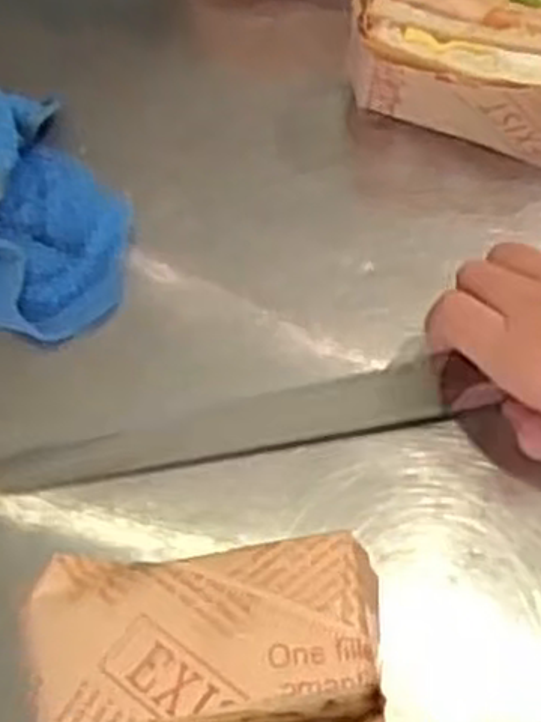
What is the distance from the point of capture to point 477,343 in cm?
44.7

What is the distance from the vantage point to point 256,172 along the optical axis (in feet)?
1.838

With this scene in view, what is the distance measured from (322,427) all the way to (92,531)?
0.109m

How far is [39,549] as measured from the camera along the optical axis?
1.598 feet

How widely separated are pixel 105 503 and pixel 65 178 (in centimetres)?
16.9

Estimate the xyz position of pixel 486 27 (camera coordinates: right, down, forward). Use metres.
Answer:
(0.101, -0.156, 0.509)

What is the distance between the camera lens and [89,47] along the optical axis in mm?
624

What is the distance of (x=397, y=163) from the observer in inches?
21.78

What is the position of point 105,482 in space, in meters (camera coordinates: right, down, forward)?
(-0.071, 0.053, 0.493)

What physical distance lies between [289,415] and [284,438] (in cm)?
1.1

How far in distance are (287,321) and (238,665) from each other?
18.7 cm

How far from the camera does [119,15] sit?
25.09 inches

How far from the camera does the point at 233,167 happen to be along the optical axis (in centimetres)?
56.3

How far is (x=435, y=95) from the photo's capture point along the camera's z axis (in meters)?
0.516

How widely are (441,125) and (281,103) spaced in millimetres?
89

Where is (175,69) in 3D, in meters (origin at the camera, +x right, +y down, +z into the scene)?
(-0.052, -0.161, 0.614)

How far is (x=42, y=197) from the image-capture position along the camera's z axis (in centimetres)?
55.1
